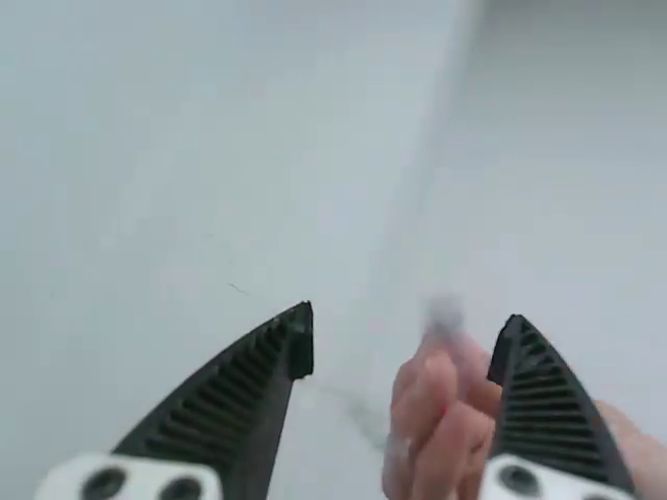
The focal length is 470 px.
The distance between the lens and point column 564, row 153 is 47 centimeters.
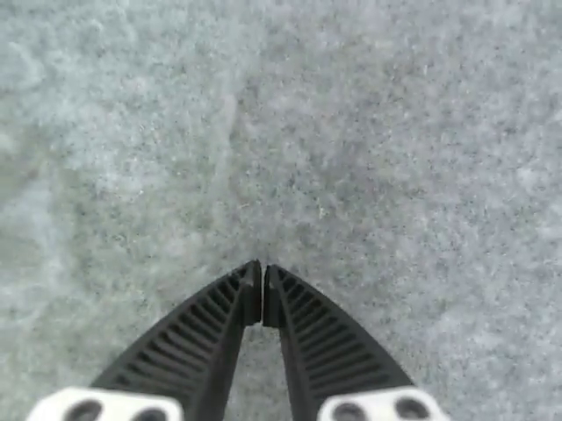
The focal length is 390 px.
The distance between the lens and point column 303, row 192 is 15 centimeters.
